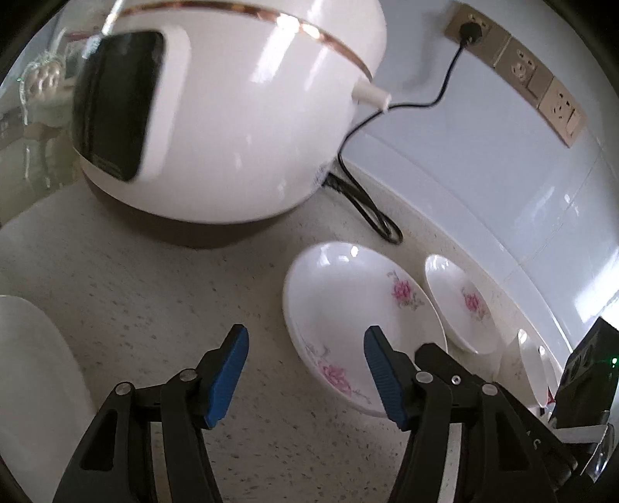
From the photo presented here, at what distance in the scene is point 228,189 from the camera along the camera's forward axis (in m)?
0.121

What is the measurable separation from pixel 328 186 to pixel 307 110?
0.697 ft

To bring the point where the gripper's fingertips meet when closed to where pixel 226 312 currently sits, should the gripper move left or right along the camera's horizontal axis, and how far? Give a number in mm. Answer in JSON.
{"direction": "left", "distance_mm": 49}

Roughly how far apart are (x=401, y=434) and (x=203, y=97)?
23.2 centimetres

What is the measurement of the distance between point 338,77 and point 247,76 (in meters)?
0.052

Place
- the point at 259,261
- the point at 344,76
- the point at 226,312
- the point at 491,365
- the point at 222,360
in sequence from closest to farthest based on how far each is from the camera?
the point at 222,360
the point at 344,76
the point at 226,312
the point at 259,261
the point at 491,365

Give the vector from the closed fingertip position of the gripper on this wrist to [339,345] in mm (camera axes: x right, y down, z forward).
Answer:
(27, 25, 35)

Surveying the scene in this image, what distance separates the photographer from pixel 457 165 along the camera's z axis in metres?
0.282

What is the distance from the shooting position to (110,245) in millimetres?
136

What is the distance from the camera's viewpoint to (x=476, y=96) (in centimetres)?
21.3

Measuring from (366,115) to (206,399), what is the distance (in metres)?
0.378

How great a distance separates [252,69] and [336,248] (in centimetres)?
15.5

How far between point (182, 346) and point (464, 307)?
0.339m

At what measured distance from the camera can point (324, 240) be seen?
0.792 feet

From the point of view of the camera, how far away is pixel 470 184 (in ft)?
0.939

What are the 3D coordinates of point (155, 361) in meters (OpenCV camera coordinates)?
(-0.082, 0.055, 0.107)

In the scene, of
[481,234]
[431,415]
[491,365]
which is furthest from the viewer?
[481,234]

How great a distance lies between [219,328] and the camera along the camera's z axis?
13.8 centimetres

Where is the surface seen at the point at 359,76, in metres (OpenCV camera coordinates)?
(0.034, -0.113, 0.110)

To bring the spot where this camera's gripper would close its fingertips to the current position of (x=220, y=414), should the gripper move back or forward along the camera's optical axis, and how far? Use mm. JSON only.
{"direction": "back", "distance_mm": 64}

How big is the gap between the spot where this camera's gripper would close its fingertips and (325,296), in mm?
60

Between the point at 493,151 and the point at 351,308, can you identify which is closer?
the point at 351,308

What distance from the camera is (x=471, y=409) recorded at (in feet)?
0.183

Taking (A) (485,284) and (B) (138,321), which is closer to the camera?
(B) (138,321)

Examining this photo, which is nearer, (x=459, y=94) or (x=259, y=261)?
(x=259, y=261)

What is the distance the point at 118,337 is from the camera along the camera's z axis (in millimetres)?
103

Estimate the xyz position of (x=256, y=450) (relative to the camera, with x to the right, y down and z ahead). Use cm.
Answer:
(-2.5, 10.0, 9.7)
